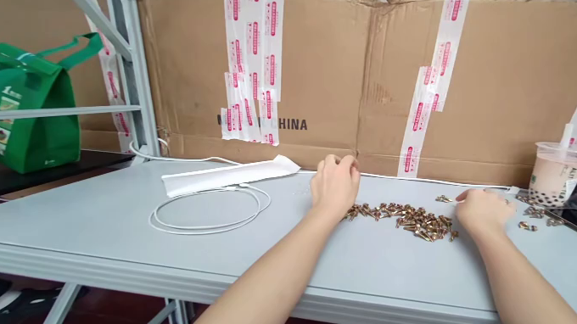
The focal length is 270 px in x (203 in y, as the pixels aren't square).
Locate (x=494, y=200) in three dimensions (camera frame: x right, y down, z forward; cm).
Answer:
(30.2, 7.8, 33.9)

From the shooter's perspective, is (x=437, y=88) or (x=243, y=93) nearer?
(x=437, y=88)

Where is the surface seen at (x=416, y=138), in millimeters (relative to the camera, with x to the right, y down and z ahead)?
(283, -68, 539)

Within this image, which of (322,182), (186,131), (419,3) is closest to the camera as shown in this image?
(322,182)

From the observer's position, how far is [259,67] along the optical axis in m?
0.593

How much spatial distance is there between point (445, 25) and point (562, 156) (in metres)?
0.401

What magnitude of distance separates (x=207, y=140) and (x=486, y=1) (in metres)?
0.716

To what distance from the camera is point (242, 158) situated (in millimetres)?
719

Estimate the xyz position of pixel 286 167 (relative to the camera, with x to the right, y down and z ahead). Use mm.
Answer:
(-1, 16, 632)

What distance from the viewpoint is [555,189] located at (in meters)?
0.401

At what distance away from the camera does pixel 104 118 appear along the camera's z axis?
0.804 m

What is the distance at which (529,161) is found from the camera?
0.474 metres

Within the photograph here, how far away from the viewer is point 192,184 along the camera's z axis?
56.5cm

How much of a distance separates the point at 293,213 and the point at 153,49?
0.583 m

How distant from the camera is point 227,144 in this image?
0.713 meters

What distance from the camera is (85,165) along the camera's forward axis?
747 mm

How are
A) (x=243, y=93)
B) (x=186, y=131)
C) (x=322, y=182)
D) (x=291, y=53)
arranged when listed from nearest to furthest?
(x=322, y=182), (x=291, y=53), (x=243, y=93), (x=186, y=131)

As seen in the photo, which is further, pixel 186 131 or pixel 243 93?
pixel 186 131

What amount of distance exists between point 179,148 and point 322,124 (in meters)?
0.395

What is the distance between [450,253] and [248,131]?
53.5 cm

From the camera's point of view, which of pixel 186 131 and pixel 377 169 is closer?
pixel 377 169

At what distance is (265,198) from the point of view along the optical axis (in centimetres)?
49.3

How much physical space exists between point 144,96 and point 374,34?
1.835 feet
